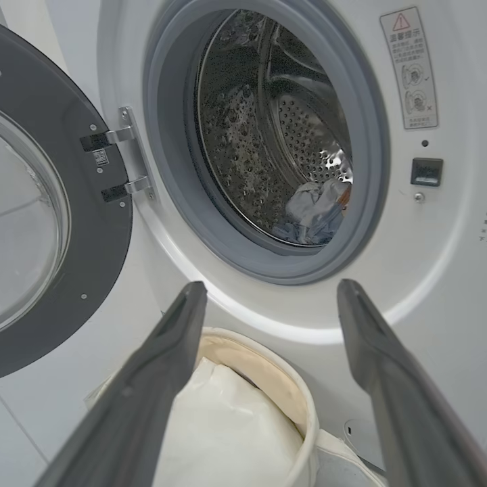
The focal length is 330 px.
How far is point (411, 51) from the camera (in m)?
0.215
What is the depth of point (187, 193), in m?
0.463
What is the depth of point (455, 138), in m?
0.220
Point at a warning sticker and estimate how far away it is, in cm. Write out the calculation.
Location: (400, 22)
Edge pixels: (395, 73), (430, 65)
Size in pixels = sqrt((430 - 395)**2 + (73 - 65)**2) = 36 px
Actual size ~ 2.2 cm
Depth = focal length * actual size / size in pixels = 330 * 2.2 / 36 = 20.2 cm
